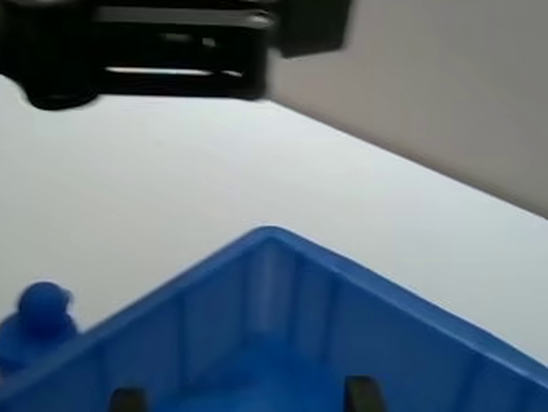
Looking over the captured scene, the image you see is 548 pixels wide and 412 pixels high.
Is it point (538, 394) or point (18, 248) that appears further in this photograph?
point (18, 248)

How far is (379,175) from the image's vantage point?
540 millimetres

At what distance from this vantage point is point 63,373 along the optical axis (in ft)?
0.86

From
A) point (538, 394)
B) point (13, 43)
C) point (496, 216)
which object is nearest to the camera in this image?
point (13, 43)

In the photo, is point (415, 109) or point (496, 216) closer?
point (496, 216)

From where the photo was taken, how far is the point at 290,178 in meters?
0.53

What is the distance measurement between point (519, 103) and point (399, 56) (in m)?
0.11

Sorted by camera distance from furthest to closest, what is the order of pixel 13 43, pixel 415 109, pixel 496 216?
pixel 415 109, pixel 496 216, pixel 13 43

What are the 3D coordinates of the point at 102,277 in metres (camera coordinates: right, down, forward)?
(-0.115, 0.048, 0.427)

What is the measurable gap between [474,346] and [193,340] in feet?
0.44

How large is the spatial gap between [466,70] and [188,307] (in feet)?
1.06

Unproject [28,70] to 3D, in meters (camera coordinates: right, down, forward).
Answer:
(-0.053, -0.029, 0.138)

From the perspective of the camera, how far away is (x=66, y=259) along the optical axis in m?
0.44

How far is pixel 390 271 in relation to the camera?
440 millimetres

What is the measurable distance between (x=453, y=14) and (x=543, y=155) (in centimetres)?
12.7

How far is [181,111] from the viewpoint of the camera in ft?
2.03

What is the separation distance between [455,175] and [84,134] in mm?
323

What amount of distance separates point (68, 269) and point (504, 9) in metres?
0.36

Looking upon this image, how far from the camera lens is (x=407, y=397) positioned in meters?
0.32

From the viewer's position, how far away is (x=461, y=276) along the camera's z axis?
0.44 m

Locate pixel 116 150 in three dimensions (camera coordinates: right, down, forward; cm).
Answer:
(-13.7, -4.7, 55.7)

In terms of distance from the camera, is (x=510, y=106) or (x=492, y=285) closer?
(x=492, y=285)

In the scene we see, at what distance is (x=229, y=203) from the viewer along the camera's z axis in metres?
0.50
